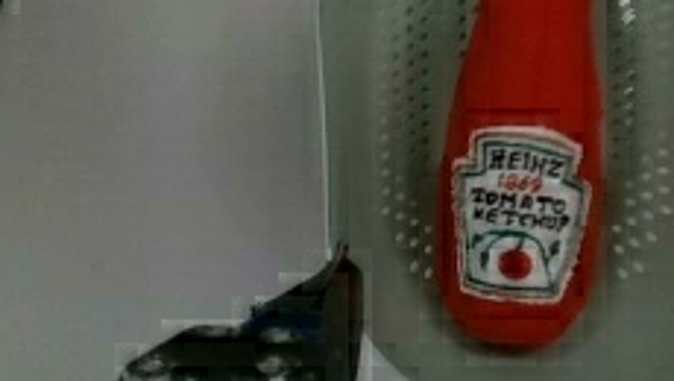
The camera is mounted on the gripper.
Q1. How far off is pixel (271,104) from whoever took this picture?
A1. 417 mm

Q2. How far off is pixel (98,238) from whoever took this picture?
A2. 417 mm

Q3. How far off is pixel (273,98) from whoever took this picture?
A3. 417 mm

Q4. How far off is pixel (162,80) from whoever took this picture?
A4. 422 mm

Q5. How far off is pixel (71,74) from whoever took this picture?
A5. 423 mm

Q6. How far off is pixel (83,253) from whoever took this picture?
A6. 416 mm

